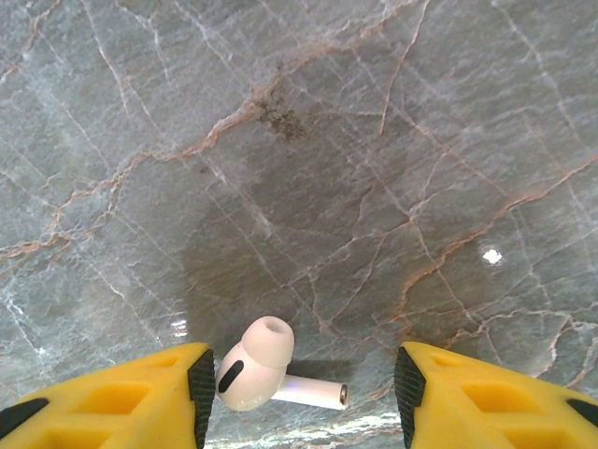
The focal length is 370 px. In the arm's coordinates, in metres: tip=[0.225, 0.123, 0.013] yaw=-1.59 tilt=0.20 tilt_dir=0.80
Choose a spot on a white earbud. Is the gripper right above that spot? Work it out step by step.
White earbud: pixel (253, 372)
Going straight down, the gripper lands at: (305, 354)
Offset right in the image ≈ -0.010 m
Offset up in the image ≈ 0.002 m
Image right, in the arm's axes = (cos(yaw), sin(yaw)) = (cos(-1.59), sin(-1.59)) = (-0.019, -1.000)
Image up, in the arm's axes = (-sin(yaw), cos(yaw)) = (1.000, -0.019)
Move = offset right × image right + offset up × image up = -0.010 × (-0.019, -1.000) + 0.002 × (1.000, -0.019) = (0.002, 0.010) m
New position = tip + move = (0.225, 0.123) + (0.002, 0.010) = (0.227, 0.133) m
Length of the move = √(0.002² + 0.010²) = 0.010 m
Lined up (within 0.02 m)? 0.010 < 0.02, so yes
